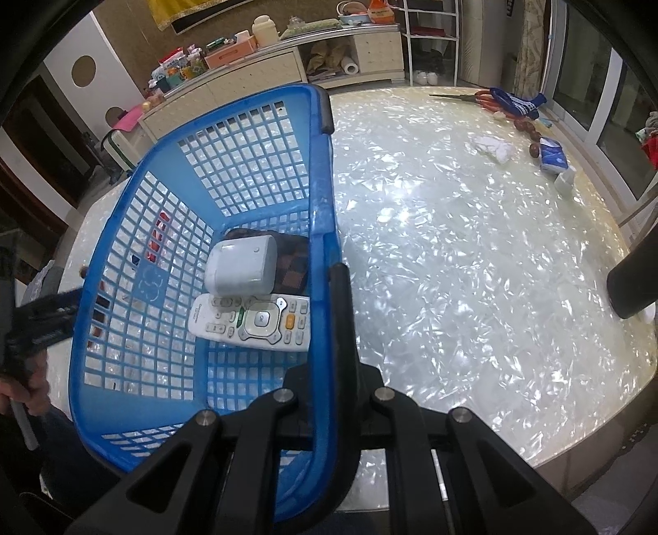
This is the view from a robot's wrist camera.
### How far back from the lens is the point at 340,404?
Seen from the camera, the point at 340,404 lies at a depth of 2.6 inches.

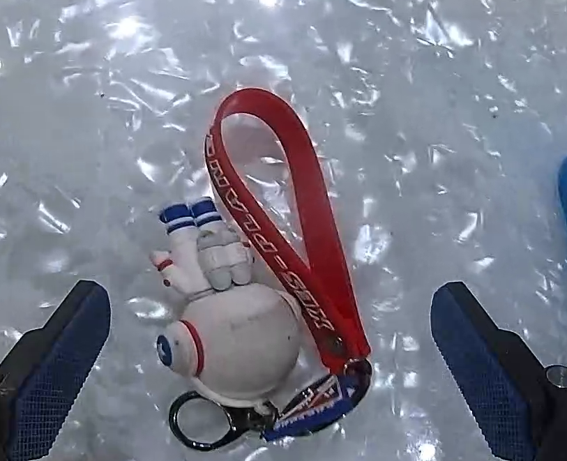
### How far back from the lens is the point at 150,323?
Seen from the camera, the point at 150,323 lies at a depth of 5.1 inches.

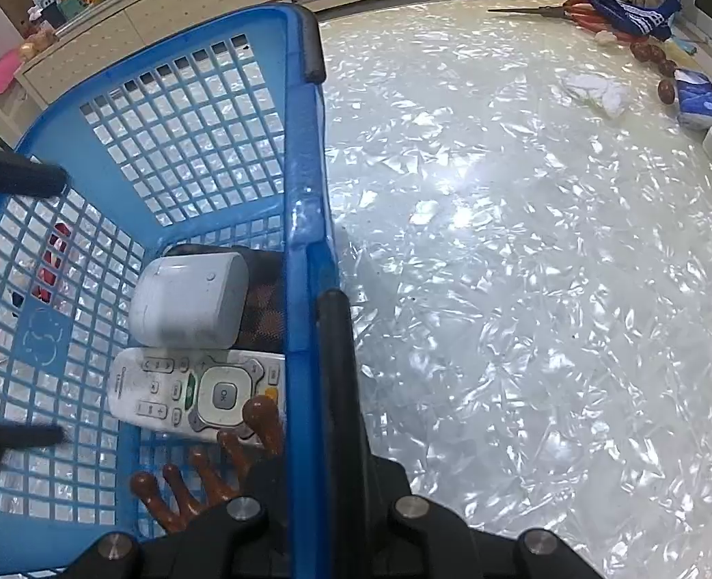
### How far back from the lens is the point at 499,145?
Seen from the camera, the point at 499,145 lies at a depth of 11.2 inches.

